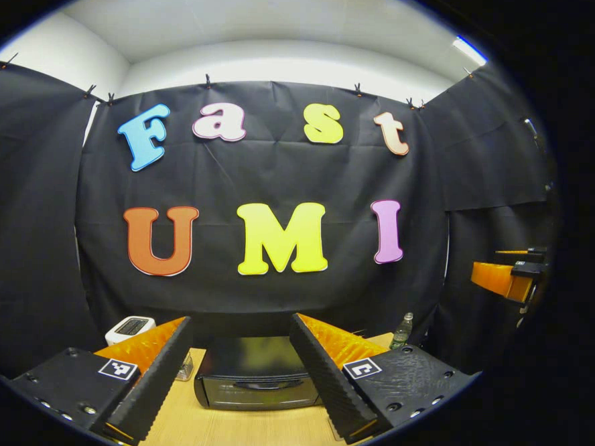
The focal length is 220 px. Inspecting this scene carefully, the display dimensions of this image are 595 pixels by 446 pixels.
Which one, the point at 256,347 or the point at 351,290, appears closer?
the point at 256,347

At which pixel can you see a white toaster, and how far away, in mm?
(129, 328), 398 mm

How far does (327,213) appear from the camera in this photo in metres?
0.766

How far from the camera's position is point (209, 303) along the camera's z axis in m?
0.614

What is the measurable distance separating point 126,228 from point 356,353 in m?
0.799

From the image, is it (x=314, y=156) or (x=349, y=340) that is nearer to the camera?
(x=349, y=340)

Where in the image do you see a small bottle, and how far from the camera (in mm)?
(402,329), 505 mm

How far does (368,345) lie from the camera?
9.4 cm

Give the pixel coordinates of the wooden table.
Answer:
(246,430)

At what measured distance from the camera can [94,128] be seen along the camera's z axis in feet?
1.696

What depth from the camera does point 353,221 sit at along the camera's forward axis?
0.778 metres

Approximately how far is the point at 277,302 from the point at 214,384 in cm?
41.7

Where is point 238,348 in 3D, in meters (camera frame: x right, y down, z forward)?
(-0.117, 0.332, 0.402)

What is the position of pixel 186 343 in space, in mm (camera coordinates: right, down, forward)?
(-66, 91, 104)

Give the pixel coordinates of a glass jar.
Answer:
(184, 367)

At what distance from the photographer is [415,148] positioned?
84.4cm

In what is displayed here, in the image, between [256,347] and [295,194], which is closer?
[256,347]

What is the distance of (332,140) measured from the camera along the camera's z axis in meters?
0.804

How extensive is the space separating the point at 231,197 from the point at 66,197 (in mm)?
635

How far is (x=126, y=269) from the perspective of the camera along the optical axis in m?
0.551

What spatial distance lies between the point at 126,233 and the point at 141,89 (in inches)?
34.69

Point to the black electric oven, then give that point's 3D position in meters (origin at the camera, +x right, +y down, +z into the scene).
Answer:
(252,376), at (-0.060, 0.327, 0.299)
